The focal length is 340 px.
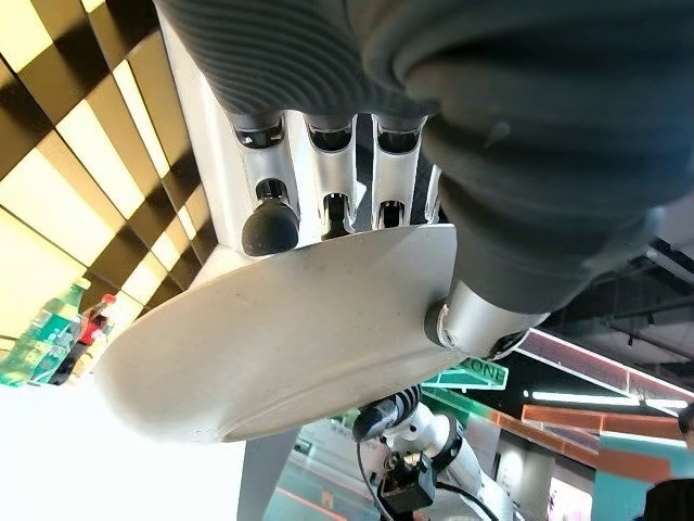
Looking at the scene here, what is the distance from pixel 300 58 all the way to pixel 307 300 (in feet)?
0.215

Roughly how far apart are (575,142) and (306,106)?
0.057 meters

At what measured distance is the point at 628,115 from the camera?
4.4 cm

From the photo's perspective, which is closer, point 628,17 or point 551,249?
point 628,17

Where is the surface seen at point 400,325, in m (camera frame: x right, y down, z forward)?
(0.016, 0.016, 0.115)

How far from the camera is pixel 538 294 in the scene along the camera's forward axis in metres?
0.080

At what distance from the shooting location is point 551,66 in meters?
0.045

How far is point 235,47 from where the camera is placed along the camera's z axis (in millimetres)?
60

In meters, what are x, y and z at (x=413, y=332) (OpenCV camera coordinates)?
(0.021, 0.018, 0.117)

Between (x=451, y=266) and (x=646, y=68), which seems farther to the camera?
(x=451, y=266)

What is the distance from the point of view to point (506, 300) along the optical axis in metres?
0.082

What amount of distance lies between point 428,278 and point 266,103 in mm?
70

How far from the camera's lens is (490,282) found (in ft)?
0.252

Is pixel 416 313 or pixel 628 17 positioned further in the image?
pixel 416 313

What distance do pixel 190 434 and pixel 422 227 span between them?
0.114 metres

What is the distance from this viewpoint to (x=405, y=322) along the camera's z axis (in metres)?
0.115

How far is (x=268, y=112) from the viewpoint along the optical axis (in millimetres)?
87

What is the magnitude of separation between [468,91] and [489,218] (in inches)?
0.83

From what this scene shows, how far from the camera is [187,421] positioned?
0.399 feet

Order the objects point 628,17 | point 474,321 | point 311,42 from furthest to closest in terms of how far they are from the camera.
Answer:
1. point 474,321
2. point 311,42
3. point 628,17

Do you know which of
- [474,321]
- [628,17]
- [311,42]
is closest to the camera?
[628,17]

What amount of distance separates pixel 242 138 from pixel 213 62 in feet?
0.132

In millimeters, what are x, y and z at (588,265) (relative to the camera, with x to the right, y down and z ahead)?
(48, -3, 68)
